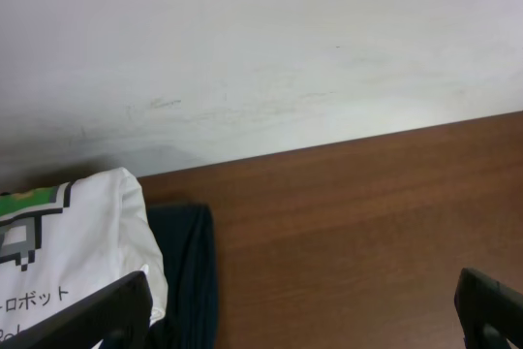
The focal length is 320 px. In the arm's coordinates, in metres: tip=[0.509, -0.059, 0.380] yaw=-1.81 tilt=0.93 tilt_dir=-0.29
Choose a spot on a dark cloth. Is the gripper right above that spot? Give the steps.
Dark cloth: at (181, 222)
Going straight down, the gripper lands at: (285, 324)
Offset right in the picture: about -0.150 m
Offset up in the picture: about 0.126 m
Picture right, in the arm's axes = (cos(yaw), sin(yaw)) = (cos(-1.81), sin(-1.81)) = (-0.237, -0.972)
Picture up, in the arm's axes = (-sin(yaw), cos(yaw)) = (0.972, -0.237)
Move = offset right * picture right + offset up * picture up = -0.150 * (-0.237, -0.972) + 0.126 * (0.972, -0.237) = (0.158, 0.116) m
Goal = tip + move = (0.509, -0.059) + (0.158, 0.116) = (0.667, 0.057) m
Length of the move = sqrt(0.158^2 + 0.116^2) = 0.196 m
Lined up (within 0.02 m)? 0.196 >= 0.02, so no
